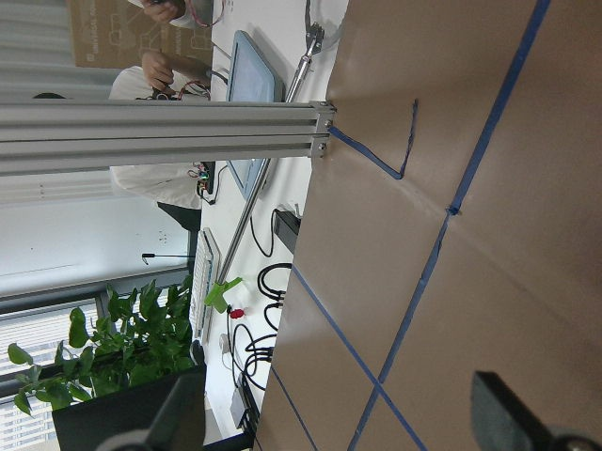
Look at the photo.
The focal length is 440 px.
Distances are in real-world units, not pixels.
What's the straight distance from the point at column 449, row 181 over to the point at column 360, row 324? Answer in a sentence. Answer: Going straight from the point at column 449, row 181 to the point at column 360, row 324 covers 23.2 cm.
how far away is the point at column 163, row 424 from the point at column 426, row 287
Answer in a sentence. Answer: From the point at column 426, row 287 to the point at column 163, row 424 it is 36.5 cm.
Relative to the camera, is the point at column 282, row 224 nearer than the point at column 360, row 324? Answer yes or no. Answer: no
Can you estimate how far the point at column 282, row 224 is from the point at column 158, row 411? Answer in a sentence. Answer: distance from the point at column 158, row 411 to the point at column 282, row 224 is roughly 54.8 cm
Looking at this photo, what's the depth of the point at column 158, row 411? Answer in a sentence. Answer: From where the picture was taken, the point at column 158, row 411 is about 99.8 cm away.
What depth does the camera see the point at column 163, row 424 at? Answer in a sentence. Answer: The distance between the camera and the point at column 163, row 424 comes out to 11.4 cm.
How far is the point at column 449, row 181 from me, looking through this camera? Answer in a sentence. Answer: The distance from the camera to the point at column 449, row 181 is 40.0 cm.
